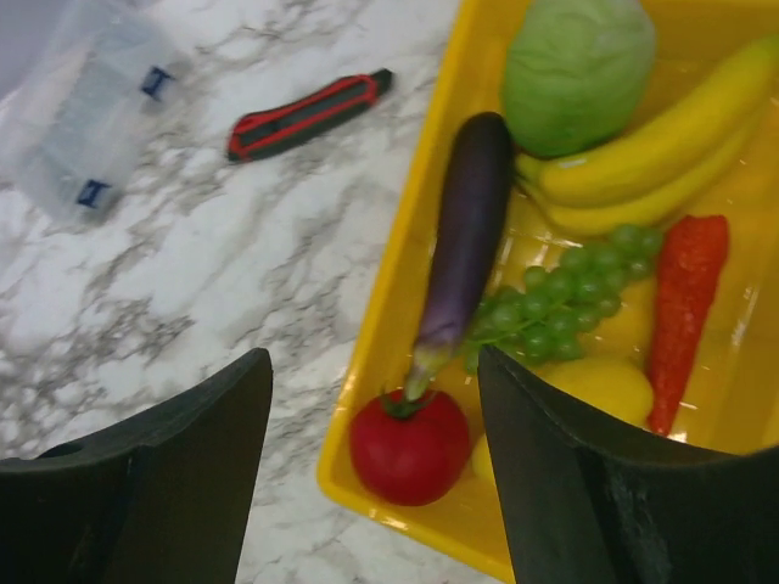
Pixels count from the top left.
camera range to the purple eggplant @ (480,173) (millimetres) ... 320
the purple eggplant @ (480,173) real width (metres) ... 0.040
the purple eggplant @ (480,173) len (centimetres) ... 17.9
